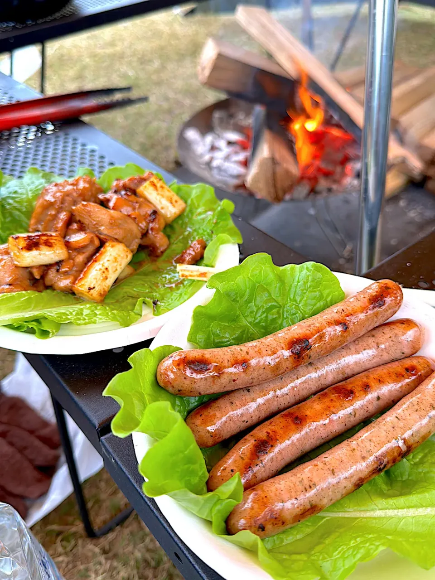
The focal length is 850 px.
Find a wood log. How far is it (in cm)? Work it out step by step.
Position in the image: (314, 71)
Edge pixels: (239, 7), (422, 170)
Size in the image = sqrt((422 - 239)^2 + (170 - 7)^2) = 245 px
Physical size ≈ 34.2 cm
Distance = focal length * physical size / size in the image = 850 * 34.2 / 245 = 118.7 cm
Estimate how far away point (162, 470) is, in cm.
50.2
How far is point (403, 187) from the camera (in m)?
1.232
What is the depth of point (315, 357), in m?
0.567
